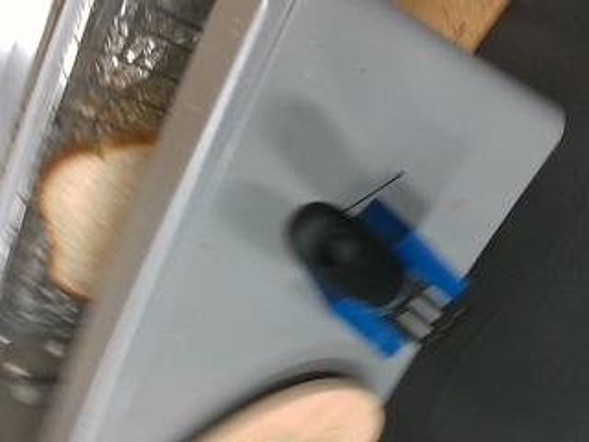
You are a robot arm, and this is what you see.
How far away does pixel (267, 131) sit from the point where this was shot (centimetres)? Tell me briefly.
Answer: Pixel (267, 131) is at a depth of 21.7 cm.
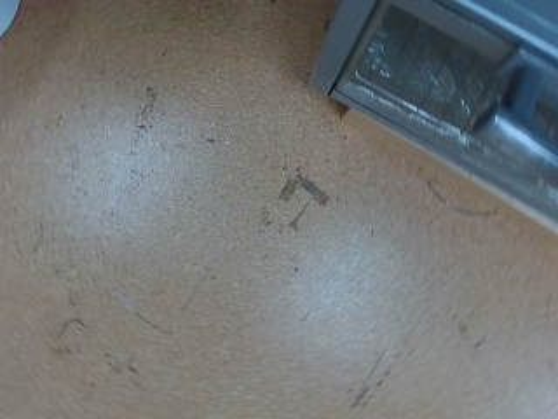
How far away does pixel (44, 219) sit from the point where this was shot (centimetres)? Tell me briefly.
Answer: Pixel (44, 219) is at a depth of 51.1 cm.
